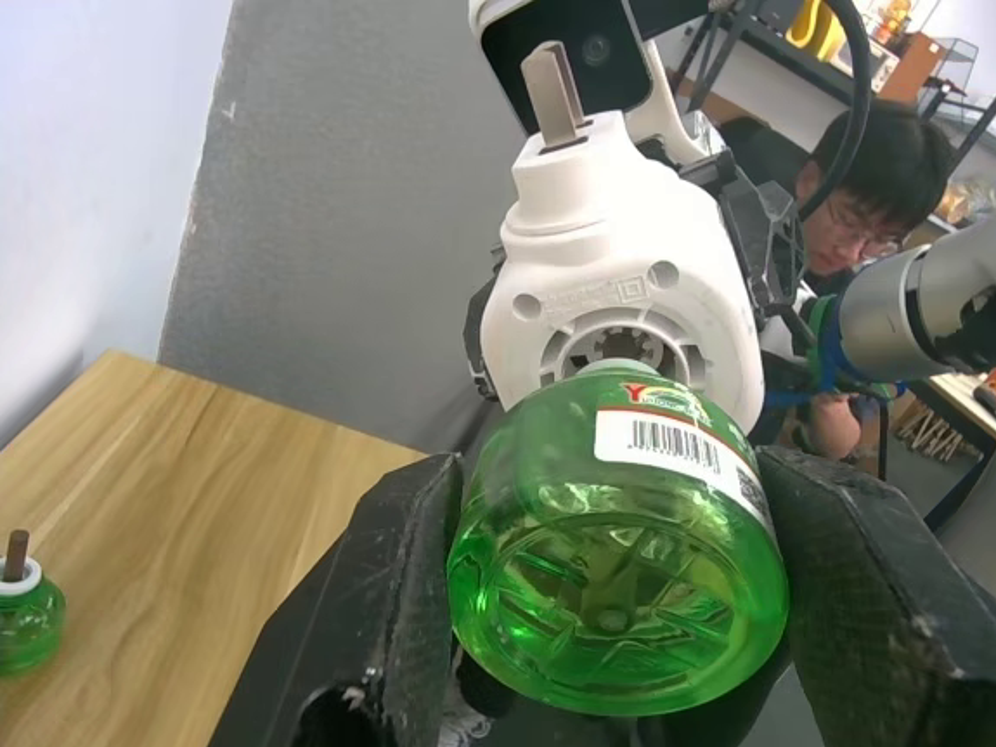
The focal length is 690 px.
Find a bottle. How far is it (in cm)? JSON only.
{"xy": [617, 576], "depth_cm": 8.5}
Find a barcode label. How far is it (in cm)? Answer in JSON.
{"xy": [636, 437], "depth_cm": 8.5}
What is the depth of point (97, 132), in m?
0.462
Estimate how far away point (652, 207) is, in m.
0.124
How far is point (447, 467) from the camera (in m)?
0.093
